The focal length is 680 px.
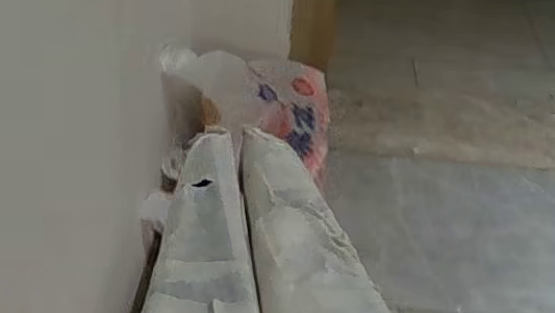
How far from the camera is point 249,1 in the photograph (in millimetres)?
1130

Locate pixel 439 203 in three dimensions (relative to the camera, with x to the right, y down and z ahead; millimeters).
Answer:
(269, 81, 1191)

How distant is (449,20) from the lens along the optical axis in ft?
5.784

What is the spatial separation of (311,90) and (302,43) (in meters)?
0.220

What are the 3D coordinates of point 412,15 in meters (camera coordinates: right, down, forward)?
(0.331, -0.353, 1.778)

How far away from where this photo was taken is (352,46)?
1.631 meters

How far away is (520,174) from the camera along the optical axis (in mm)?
1273

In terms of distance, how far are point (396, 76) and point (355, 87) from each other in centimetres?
10.2

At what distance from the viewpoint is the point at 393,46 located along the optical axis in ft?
5.380

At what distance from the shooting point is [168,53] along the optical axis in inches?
36.92

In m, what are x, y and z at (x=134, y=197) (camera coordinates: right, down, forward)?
(-0.178, 0.051, 0.826)

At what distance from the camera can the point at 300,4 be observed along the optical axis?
123.9cm

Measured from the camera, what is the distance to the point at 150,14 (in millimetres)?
810

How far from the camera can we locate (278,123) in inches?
39.33

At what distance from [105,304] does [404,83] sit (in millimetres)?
947
